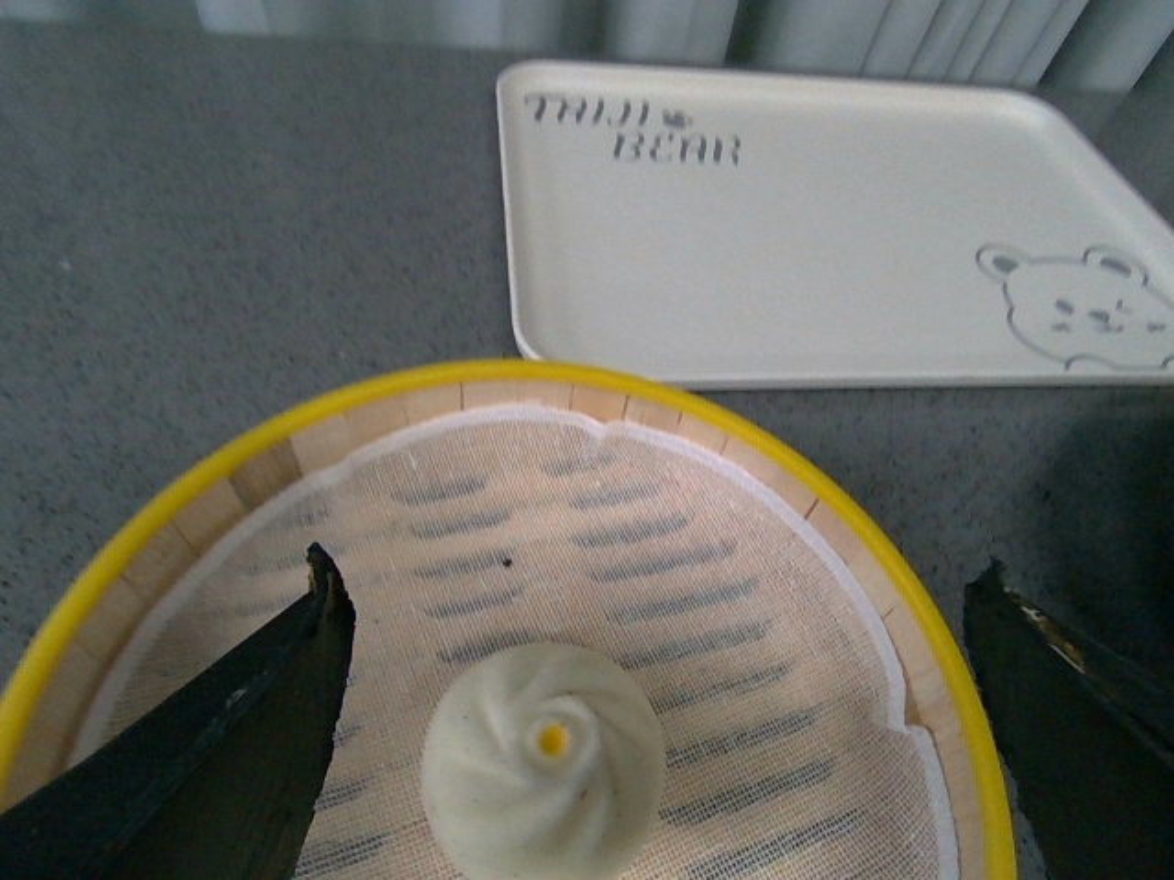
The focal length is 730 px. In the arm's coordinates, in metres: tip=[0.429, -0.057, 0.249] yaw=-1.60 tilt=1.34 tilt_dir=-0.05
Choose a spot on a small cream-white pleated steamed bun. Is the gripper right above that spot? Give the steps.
Small cream-white pleated steamed bun: pixel (543, 743)
Going straight down, the gripper lands at: (593, 810)
Gap right in the image ≈ -0.011 m
Gap up in the image ≈ 0.012 m
Image right, in the arm's axes = (cos(yaw), sin(yaw)) = (cos(-1.60), sin(-1.60)) = (-0.029, -1.000)
Image up, in the arm's axes = (-sin(yaw), cos(yaw)) = (1.000, -0.029)
Move = gap right × image right + gap up × image up = -0.011 × (-0.029, -1.000) + 0.012 × (1.000, -0.029) = (0.012, 0.011) m
Target = tip + move = (0.429, -0.057) + (0.012, 0.011) = (0.441, -0.046) m
Length of the move = √(0.012² + 0.011²) = 0.016 m
Lined up (within 0.02 m)? 0.016 < 0.02, so yes
